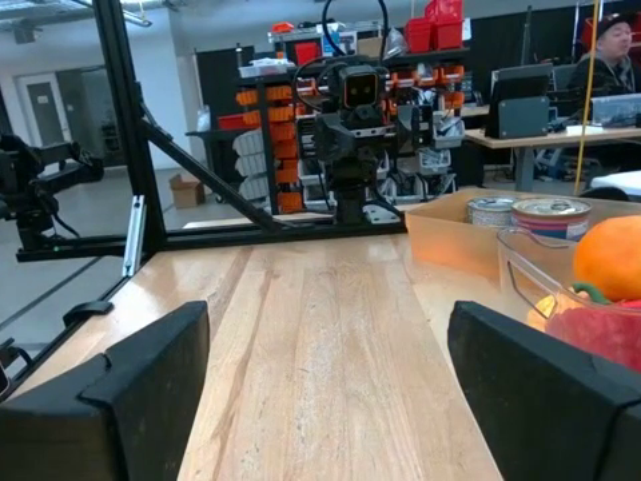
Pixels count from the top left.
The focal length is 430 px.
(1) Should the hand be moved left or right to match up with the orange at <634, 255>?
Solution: Right
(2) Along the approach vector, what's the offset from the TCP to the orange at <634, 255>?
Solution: ~18.0 cm
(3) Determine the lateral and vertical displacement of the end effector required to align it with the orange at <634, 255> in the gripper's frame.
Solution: Right by 23.2 cm / down by 5.7 cm
